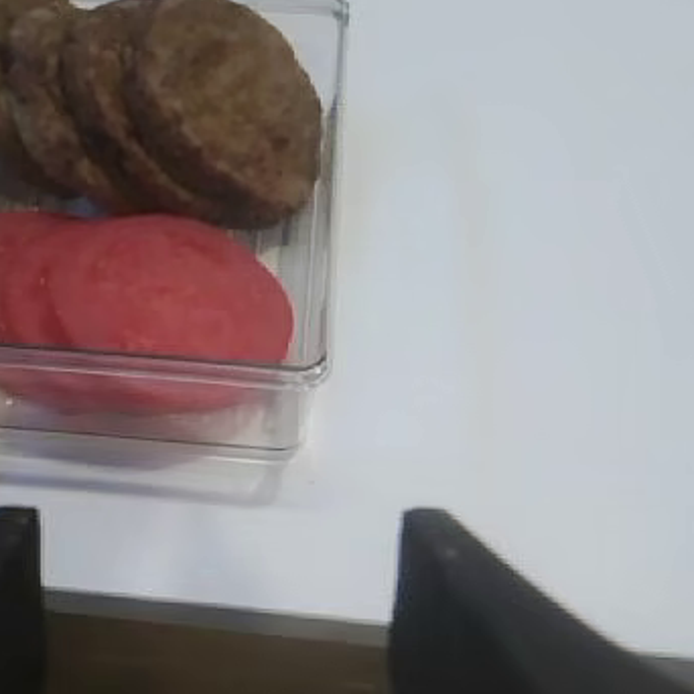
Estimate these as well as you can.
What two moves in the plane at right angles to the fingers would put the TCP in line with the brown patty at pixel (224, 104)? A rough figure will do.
Move 3 millimeters right and 34 millimeters up to align with the brown patty at pixel (224, 104).

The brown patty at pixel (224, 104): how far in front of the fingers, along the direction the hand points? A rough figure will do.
Still 267 millimeters.

